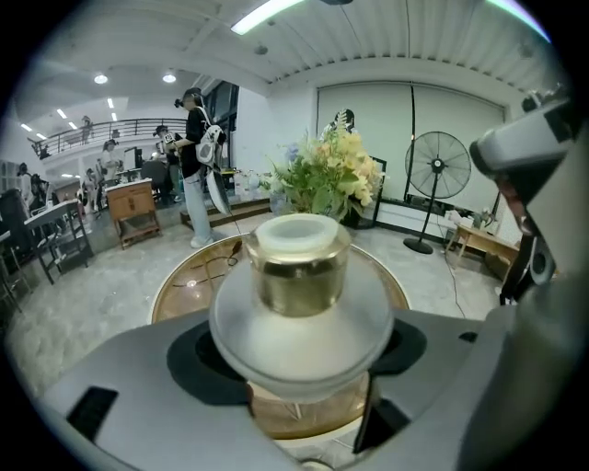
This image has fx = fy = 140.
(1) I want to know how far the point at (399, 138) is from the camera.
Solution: approximately 64.4 in
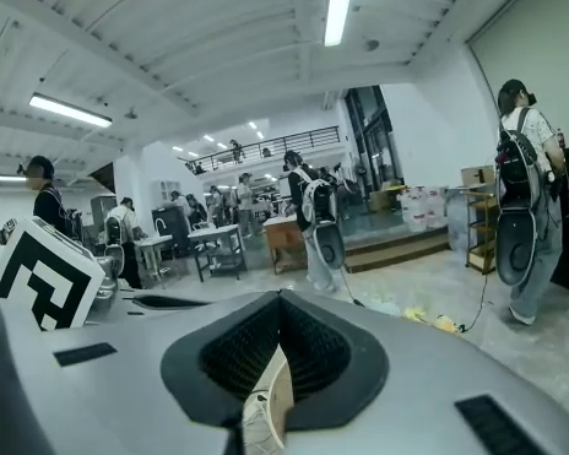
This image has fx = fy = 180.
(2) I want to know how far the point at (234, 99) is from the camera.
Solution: approximately 96.1 in
